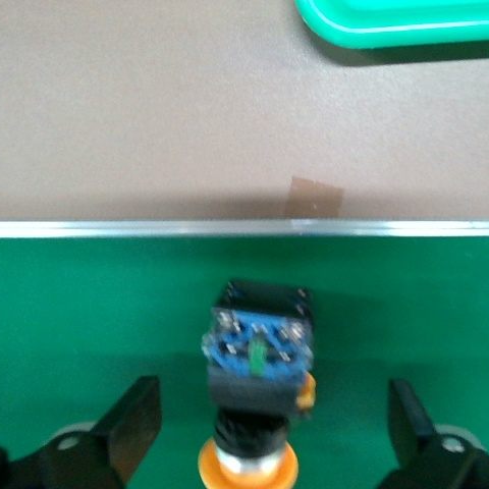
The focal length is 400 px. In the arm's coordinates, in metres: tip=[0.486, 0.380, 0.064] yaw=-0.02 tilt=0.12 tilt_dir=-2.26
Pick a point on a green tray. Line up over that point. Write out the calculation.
Green tray: pixel (359, 24)
Spot straight below the gripper: (278, 389)
Gap right in the picture ≈ 0.033 m
Gap up in the picture ≈ 0.152 m
Picture right, in the arm's axes = (cos(yaw), sin(yaw)) = (cos(-0.02), sin(-0.02)) = (1.000, -0.020)
Picture up, in the arm's axes = (-sin(yaw), cos(yaw)) = (0.020, 1.000)
Move = gap right * picture right + gap up * picture up = 0.033 * (1.000, -0.020) + 0.152 * (0.020, 1.000) = (0.036, 0.151) m
Target = tip + move = (0.486, 0.380) + (0.036, 0.151) = (0.522, 0.531) m
Length of the move = sqrt(0.036^2 + 0.151^2) = 0.155 m
Already lined up (within 0.02 m)? 0.155 >= 0.02, so no
